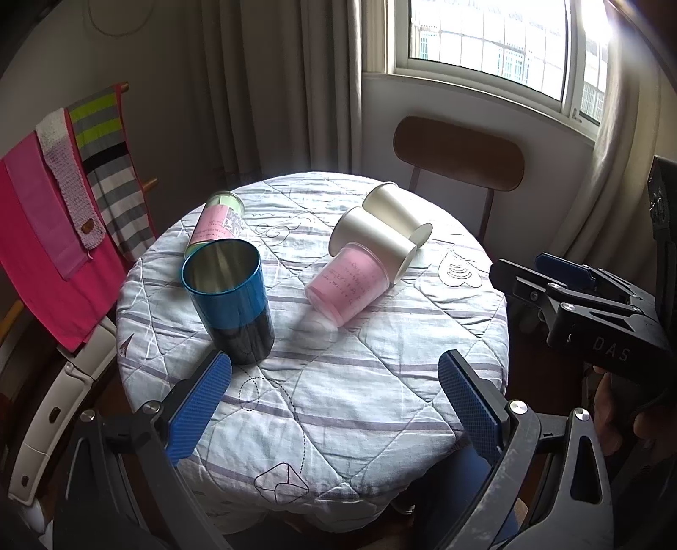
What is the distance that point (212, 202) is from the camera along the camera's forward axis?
0.352 m

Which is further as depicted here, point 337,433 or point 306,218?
point 306,218

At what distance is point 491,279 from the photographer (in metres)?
0.138

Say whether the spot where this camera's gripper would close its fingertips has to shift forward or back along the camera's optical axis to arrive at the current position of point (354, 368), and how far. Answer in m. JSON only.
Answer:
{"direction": "forward", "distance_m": 0.104}

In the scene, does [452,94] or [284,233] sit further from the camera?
[452,94]

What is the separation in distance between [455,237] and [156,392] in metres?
0.449

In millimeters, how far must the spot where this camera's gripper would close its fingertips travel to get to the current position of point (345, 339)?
131

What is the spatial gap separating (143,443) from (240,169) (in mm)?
1294

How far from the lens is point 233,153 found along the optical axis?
1.114 m

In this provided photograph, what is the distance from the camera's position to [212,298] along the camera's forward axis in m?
0.168

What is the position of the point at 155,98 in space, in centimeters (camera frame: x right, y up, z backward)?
(-84.9, 86.4, -80.5)

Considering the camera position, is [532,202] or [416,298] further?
[532,202]

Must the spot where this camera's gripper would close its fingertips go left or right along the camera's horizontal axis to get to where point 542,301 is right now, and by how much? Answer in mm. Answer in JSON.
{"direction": "right", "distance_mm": 105}

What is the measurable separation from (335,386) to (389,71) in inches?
38.83

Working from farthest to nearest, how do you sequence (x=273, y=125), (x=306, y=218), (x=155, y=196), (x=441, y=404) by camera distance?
(x=155, y=196), (x=273, y=125), (x=306, y=218), (x=441, y=404)

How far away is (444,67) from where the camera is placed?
2.156ft

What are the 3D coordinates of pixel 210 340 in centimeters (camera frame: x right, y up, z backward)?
(-13.2, -6.7, -25.7)

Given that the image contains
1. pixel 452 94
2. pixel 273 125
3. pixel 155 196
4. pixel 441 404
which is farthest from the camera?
pixel 155 196

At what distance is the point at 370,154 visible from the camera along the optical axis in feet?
2.966

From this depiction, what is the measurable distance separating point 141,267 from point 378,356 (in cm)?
38.3

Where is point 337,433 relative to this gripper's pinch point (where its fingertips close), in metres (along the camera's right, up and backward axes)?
(0.004, -0.094, -0.061)

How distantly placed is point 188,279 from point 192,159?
4.403ft

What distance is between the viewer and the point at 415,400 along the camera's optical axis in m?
0.208

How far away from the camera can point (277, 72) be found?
0.762 m

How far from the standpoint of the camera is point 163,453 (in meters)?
0.047

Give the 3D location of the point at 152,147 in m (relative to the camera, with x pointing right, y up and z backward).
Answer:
(-0.873, 0.632, -0.918)

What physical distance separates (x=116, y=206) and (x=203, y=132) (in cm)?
66.0
